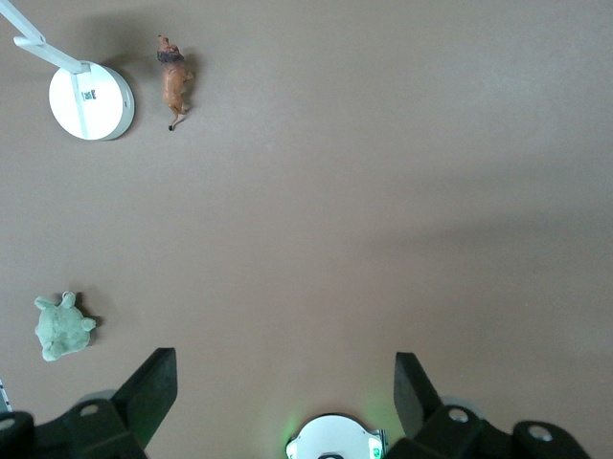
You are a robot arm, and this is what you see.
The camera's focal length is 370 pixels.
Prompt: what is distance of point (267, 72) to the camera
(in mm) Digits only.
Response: 578

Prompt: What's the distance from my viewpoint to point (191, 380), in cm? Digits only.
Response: 71.8

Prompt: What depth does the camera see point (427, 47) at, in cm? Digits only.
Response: 55.9

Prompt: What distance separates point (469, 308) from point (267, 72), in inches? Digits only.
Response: 20.7

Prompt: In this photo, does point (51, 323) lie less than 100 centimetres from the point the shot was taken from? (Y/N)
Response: Y

